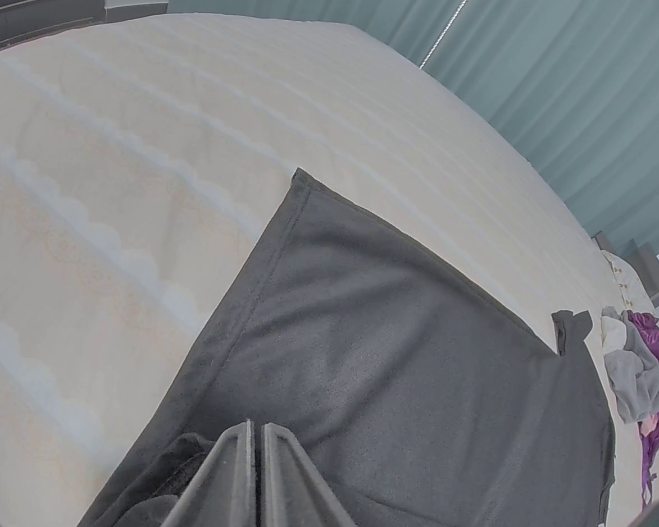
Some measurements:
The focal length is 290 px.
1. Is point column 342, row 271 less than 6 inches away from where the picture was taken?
Nope.
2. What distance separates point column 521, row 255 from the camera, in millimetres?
434 millimetres.
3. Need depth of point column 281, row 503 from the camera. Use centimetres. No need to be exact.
5 centimetres.
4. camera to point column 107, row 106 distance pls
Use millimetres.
186 millimetres.
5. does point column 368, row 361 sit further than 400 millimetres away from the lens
Nope.
